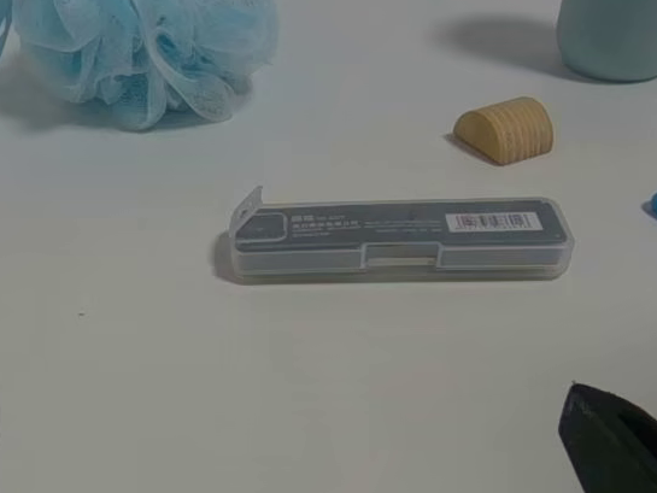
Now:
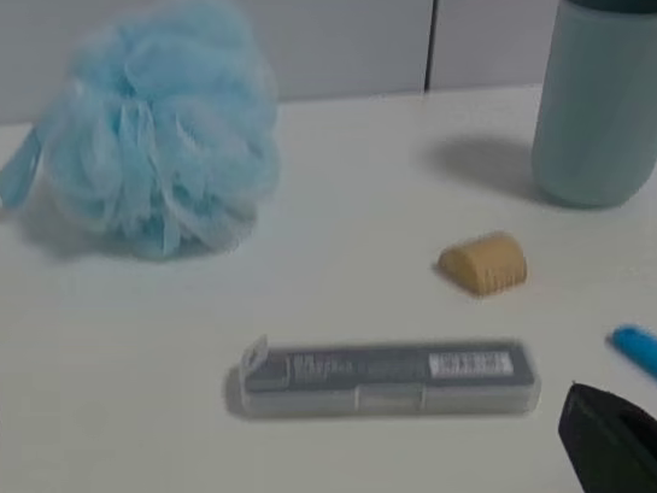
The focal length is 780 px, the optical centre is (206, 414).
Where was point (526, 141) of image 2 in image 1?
[550, 18]
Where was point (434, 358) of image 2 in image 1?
[451, 217]
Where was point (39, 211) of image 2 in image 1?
[11, 83]
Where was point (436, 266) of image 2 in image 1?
[452, 136]
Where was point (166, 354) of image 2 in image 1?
[148, 221]
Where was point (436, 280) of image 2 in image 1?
[452, 148]
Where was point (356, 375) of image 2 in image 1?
[363, 232]
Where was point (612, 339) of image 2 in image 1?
[652, 205]
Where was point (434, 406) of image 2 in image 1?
[452, 269]
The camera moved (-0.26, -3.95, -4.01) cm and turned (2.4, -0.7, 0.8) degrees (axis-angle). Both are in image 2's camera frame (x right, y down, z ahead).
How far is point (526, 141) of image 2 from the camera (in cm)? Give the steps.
Match in image 1: (550, 18)
Lens distortion: small
With the camera's turn undone = (550, 18) rotated by (-2.4, 0.7, -0.8) degrees = (549, 52)
Parallax in y = 52 − 141 = -89 px
Pixels from centre = 52 − 414 = -362 px
Depth = (focal length × move down − pixels from centre × move ahead) / parallax = (780 × (-3.95) − (-362) × (-4.01)) / (-89) = (-3081 − 1451.62) / (-89) = -4532.62 / (-89) = 50.9 cm
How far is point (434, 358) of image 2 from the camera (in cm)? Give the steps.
Match in image 1: (451, 217)
Lens distortion: small
With the camera's turn undone = (451, 217) rotated by (-2.4, 0.7, -0.8) degrees = (457, 247)
Parallax in y = 247 − 358 = -111 px
Pixels from centre = 247 − 414 = -167 px
Depth = (focal length × move down − pixels from centre × move ahead) / parallax = (780 × (-3.95) − (-167) × (-4.01)) / (-111) = (-3081 − 669.67) / (-111) = -3750.67 / (-111) = 33.8 cm
